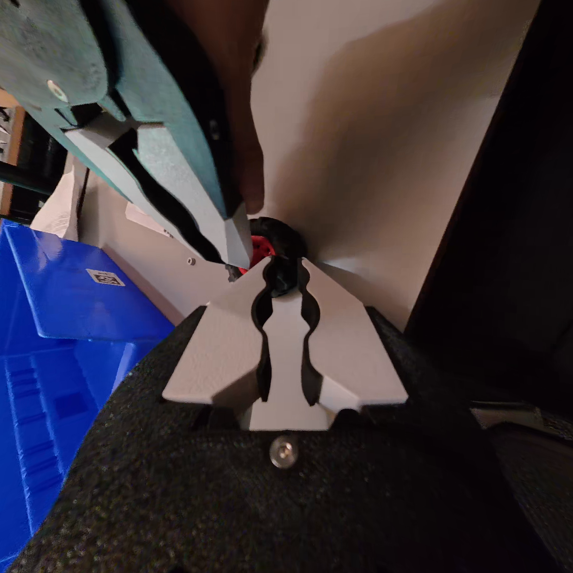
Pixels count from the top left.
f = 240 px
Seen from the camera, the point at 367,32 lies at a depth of 15.4cm.
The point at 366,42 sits 15.4cm from the camera.
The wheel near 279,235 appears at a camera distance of 15.3cm.
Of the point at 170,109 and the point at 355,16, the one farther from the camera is the point at 355,16.
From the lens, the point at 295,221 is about 17.5cm away.
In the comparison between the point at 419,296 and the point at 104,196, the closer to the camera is the point at 419,296.
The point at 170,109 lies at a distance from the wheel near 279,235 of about 9.1cm.
